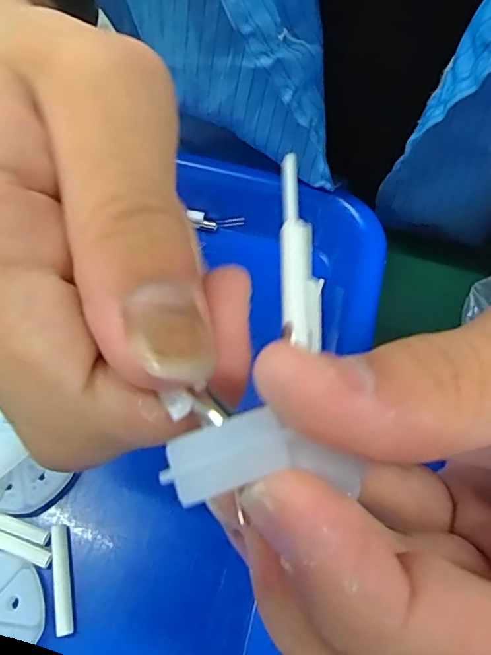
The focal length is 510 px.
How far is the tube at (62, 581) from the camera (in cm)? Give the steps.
Edge pixels: (59, 525), (65, 636)
Physical span ≈ 3.7 cm
Span in the image = √((65 − 59)² + (636 − 525)²) = 111 px
Distance = focal length × physical span / span in the image = 510 × 3.7 / 111 = 17.0 cm
